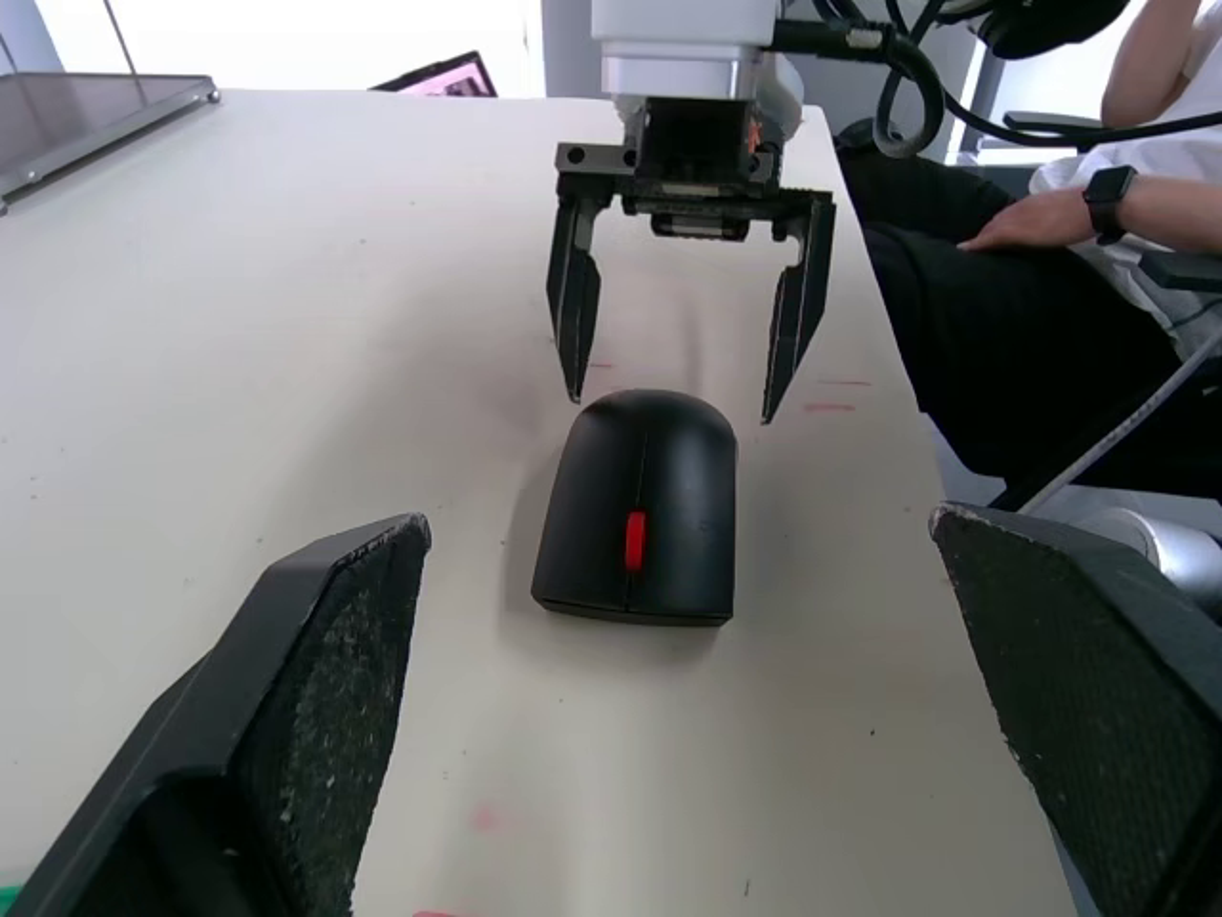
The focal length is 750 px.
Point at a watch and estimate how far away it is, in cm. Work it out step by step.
Location: (1110, 182)
Endpoints: (1098, 239), (1113, 168)
Span in the image = √((1113 − 1098)² + (239 − 168)²) = 73 px
Real span ≈ 7.9 cm
Distance = focal length × real span ÷ span in the image = 750 × 7.9 ÷ 73 = 81.2 cm
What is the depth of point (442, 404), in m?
0.32
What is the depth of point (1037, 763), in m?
0.08
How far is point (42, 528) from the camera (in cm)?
26.2
